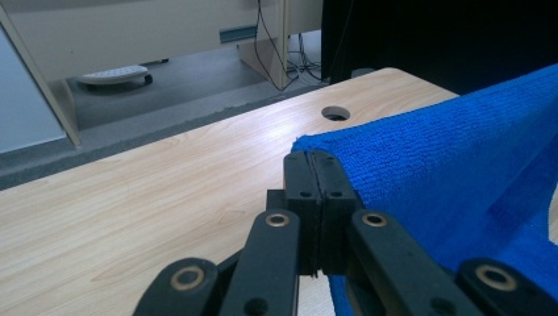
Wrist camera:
Measured from the camera, pixel [167, 253] is 28.5 centimetres away.
Measured from the camera, pixel [328, 99] is 52.9 centimetres away.
Measured from the camera, pixel [194, 33] is 138.2 centimetres away.
Measured from the camera, pixel [466, 32] is 114.5 centimetres away.
Measured from the camera, pixel [395, 21] is 138.6 centimetres away.
Measured from the camera, pixel [259, 69] is 194.4 centimetres away.
